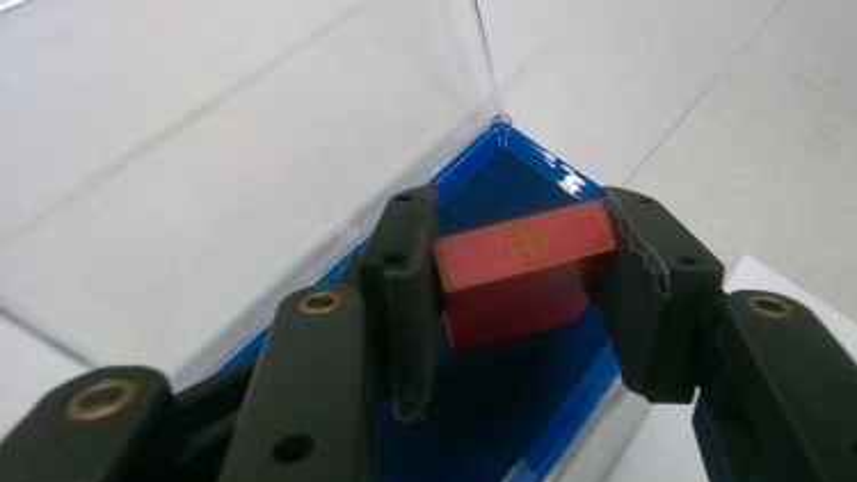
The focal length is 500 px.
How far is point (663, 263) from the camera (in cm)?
8.0
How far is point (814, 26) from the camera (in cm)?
23.9
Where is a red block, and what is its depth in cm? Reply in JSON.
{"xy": [519, 268], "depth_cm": 9.6}
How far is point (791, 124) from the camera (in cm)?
20.8
